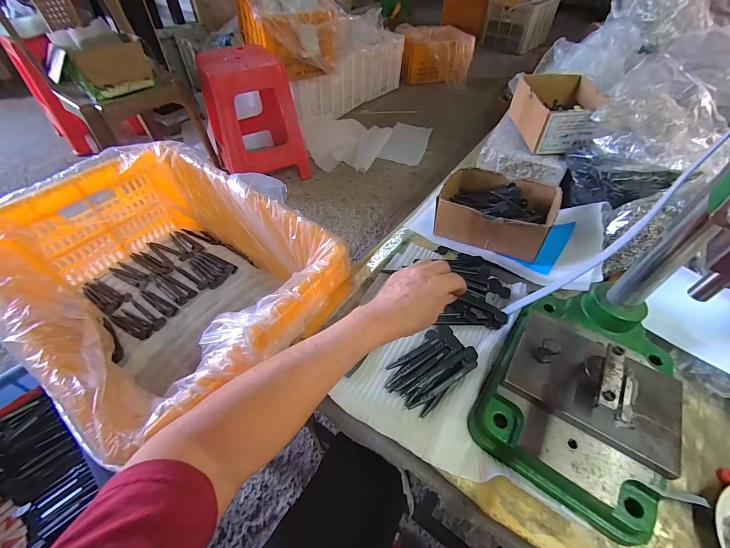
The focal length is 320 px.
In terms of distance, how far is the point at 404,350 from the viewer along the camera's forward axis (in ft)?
1.307

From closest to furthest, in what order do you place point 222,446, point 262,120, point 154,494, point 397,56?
point 154,494 → point 222,446 → point 262,120 → point 397,56

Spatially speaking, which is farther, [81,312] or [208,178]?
[208,178]

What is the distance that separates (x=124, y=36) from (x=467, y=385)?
4.684 ft

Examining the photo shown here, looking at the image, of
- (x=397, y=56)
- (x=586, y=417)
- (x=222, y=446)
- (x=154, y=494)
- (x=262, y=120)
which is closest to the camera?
(x=154, y=494)

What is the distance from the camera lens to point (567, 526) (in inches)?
11.30

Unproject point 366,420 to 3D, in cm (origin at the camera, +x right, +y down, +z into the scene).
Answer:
(0.2, 14.9, 33.1)

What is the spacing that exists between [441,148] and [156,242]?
1.361 m

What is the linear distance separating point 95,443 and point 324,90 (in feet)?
5.392

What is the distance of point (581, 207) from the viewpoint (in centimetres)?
50.5

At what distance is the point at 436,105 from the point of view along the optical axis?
1.838 m

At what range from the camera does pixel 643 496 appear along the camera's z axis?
0.281m

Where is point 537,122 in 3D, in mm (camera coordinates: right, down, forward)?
(276, -243, 517)

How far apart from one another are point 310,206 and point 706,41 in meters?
1.210

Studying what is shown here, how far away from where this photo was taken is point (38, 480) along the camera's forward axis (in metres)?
0.470

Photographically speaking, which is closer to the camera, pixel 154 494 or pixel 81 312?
pixel 154 494

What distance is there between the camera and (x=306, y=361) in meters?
0.290

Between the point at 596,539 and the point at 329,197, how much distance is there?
1.326m

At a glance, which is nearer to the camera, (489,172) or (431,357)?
(431,357)

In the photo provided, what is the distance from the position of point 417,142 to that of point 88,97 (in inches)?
51.03

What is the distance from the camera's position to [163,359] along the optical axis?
1.726ft

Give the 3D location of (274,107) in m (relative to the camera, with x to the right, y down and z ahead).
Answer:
(-0.409, -0.751, 1.458)

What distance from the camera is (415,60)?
6.582 feet
